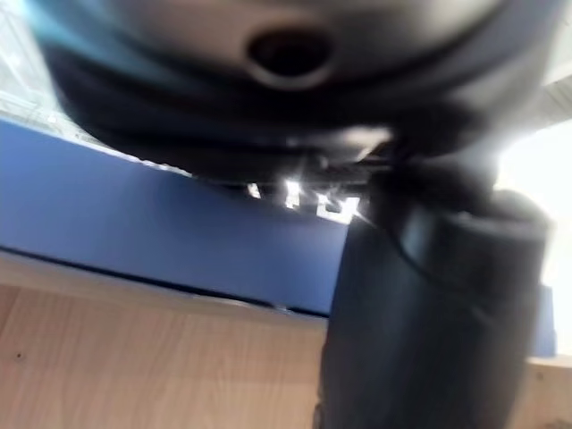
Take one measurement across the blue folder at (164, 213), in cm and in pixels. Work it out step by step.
Real size ≈ 2.6 cm
Opposite edges: (144, 280), (177, 174)
Size in pixels = √((177 − 144)² + (280 − 174)²) = 111 px
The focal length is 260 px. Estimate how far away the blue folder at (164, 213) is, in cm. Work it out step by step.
Distance from the camera = focal length × real size / size in pixels = 260 × 2.6 / 111 = 6.1 cm
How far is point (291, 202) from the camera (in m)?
0.076
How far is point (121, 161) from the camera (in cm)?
6.1
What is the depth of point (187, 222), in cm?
6.2
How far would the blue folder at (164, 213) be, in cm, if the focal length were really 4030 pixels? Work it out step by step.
Distance from the camera = focal length × real size / size in pixels = 4030 × 2.6 / 111 = 94.4 cm
